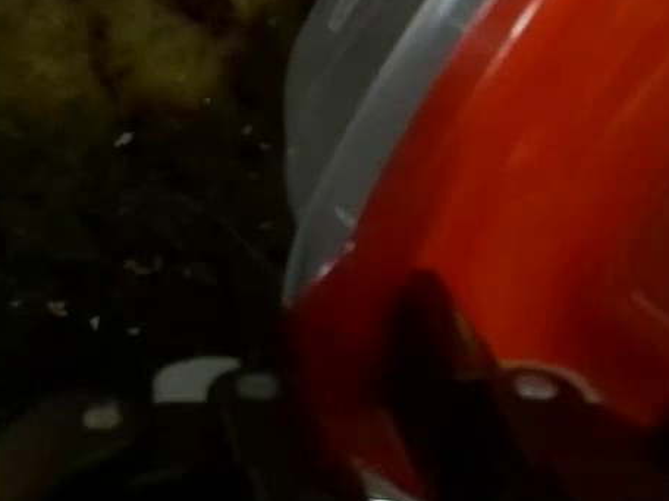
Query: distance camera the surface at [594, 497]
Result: It's 10.6 centimetres away.
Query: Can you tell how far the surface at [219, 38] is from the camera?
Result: Approximately 23.8 centimetres.
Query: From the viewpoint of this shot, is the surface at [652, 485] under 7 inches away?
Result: Yes
